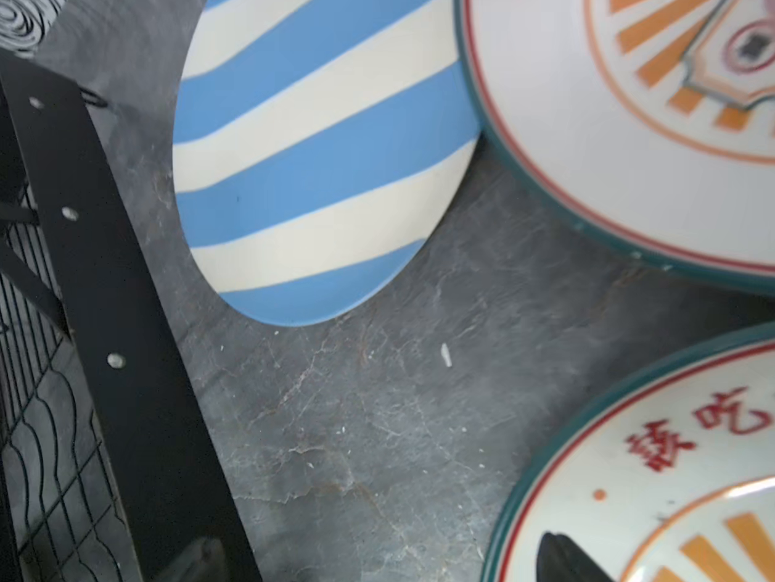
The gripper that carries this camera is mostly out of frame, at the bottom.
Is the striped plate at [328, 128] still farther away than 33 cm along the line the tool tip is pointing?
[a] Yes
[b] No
b
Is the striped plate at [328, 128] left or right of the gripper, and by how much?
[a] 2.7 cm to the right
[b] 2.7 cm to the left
b
